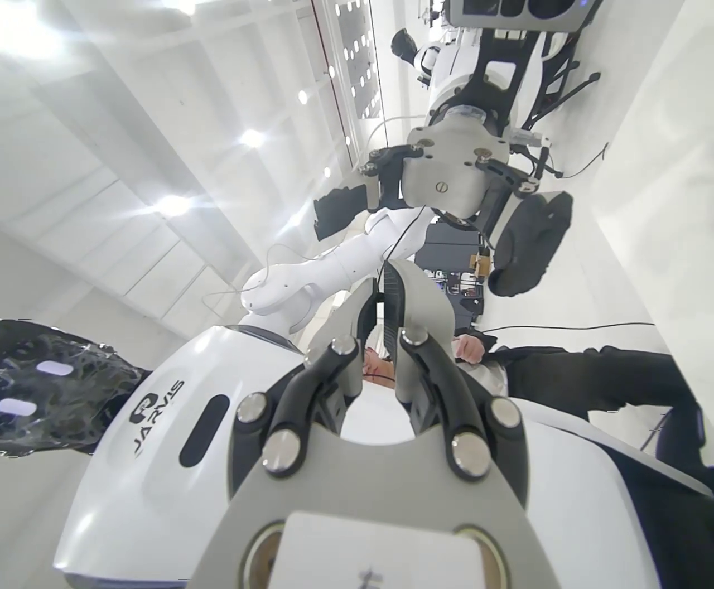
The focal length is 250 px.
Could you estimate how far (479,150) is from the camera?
16.8cm

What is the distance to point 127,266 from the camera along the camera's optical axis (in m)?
3.32

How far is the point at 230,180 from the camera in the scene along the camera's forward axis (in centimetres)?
407.1

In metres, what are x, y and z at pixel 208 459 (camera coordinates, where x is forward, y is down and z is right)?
(0.272, 0.201, -0.186)

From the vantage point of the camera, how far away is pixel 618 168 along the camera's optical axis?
1.138ft

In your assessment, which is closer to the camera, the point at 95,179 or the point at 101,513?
the point at 101,513

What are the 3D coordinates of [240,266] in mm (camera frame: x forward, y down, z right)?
(4614, -158, -2583)

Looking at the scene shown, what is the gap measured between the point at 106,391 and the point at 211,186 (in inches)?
172.97

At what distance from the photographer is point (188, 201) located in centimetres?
375.3

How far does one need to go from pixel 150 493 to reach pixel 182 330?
4.73 metres

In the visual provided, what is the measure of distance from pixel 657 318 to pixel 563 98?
2.38m

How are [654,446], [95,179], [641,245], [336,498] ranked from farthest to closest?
[95,179] > [654,446] > [641,245] > [336,498]

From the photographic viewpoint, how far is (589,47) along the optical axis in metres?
1.79

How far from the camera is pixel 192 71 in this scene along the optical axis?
3434 millimetres

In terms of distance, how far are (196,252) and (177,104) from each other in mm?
2063

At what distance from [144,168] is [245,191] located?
1.28m

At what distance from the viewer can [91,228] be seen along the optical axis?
2.99m

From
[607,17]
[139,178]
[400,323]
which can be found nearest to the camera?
[400,323]

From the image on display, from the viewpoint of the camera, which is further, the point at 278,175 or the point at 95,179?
the point at 278,175

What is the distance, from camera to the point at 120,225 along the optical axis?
3.20 m

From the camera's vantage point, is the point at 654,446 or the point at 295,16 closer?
the point at 654,446

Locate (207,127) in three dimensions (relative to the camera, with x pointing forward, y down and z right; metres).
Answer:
(3.699, -2.203, -2.544)

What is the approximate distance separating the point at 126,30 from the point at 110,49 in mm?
321
